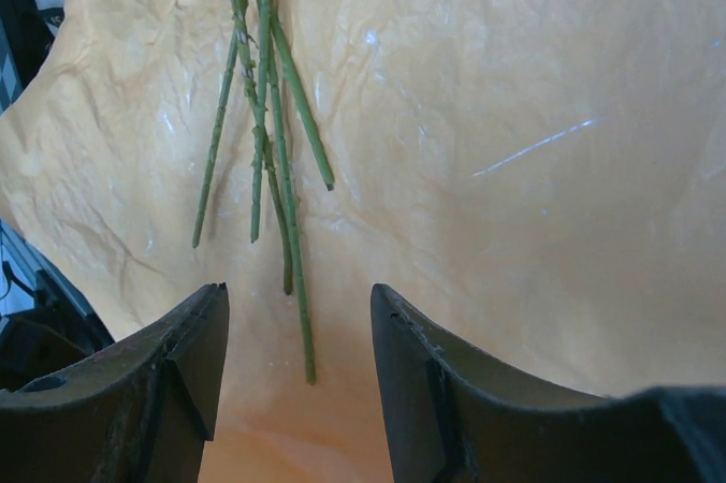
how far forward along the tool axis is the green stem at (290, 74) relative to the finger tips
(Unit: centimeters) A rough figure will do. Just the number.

14

